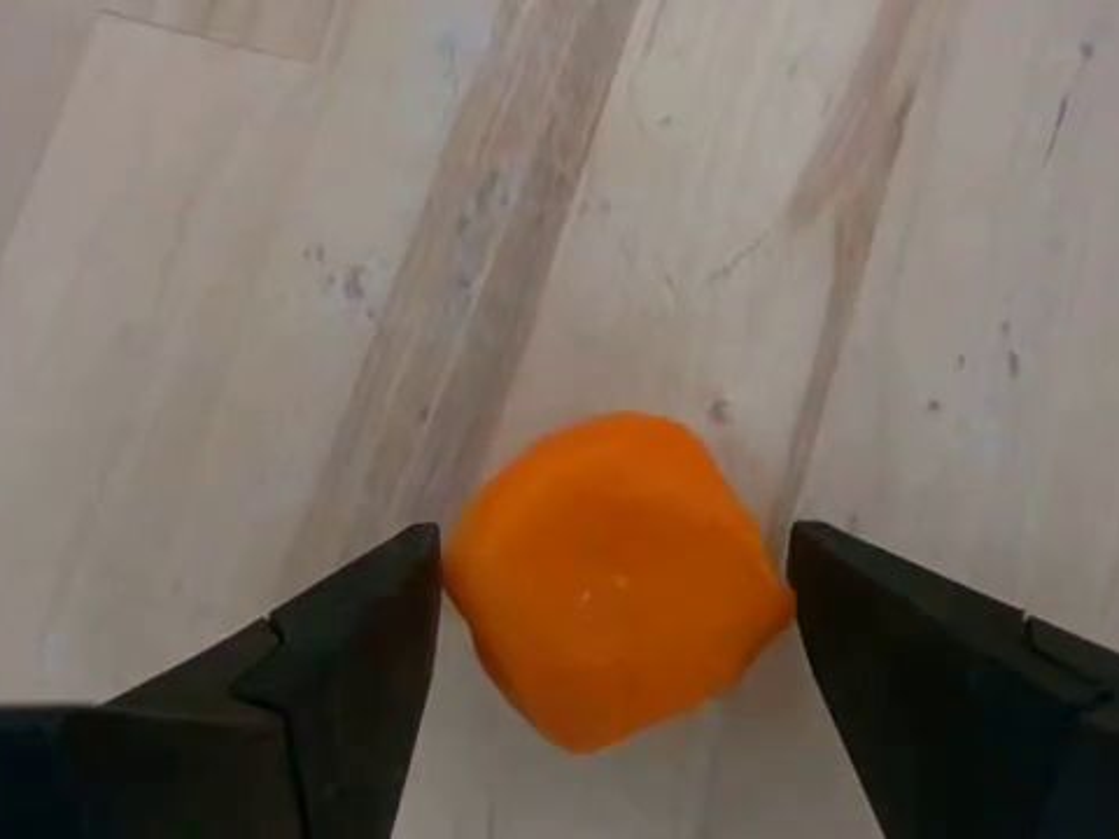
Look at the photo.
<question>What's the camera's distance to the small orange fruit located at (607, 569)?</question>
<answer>About 85 millimeters</answer>
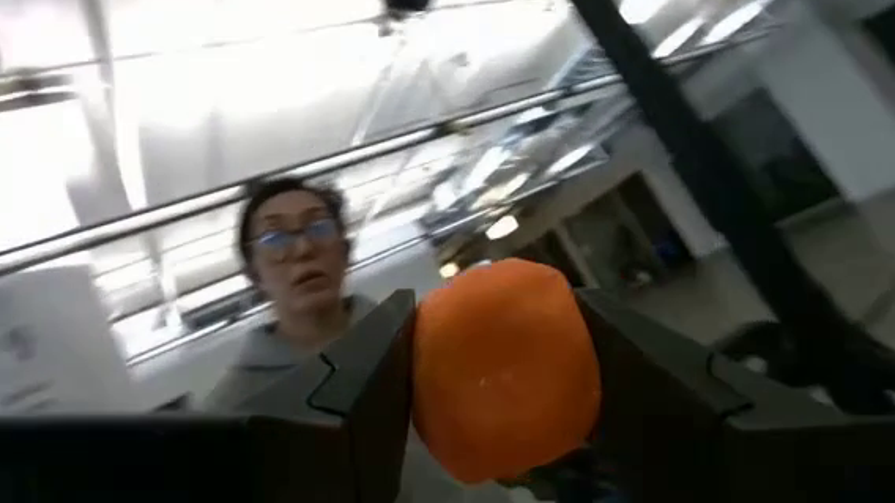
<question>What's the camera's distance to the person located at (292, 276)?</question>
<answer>About 655 millimeters</answer>
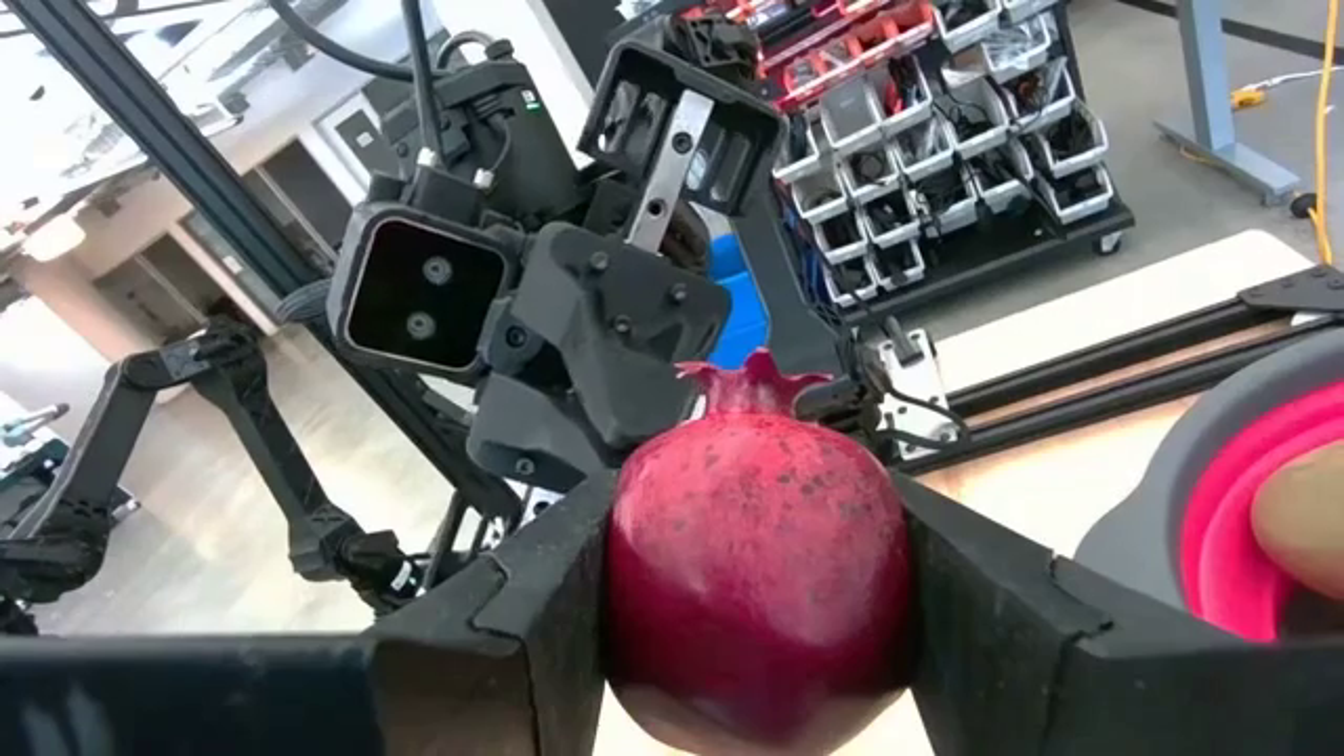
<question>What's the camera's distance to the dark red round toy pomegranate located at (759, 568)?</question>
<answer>About 83 millimeters</answer>
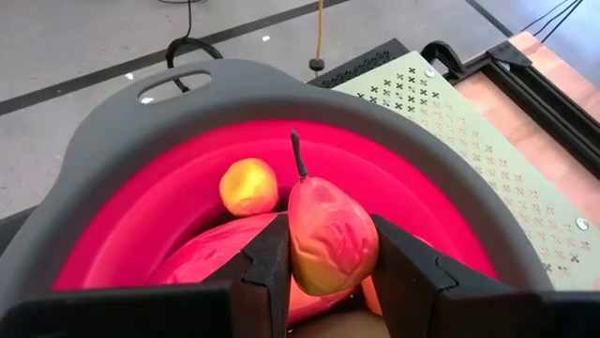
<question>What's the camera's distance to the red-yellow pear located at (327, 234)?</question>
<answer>About 83 millimeters</answer>
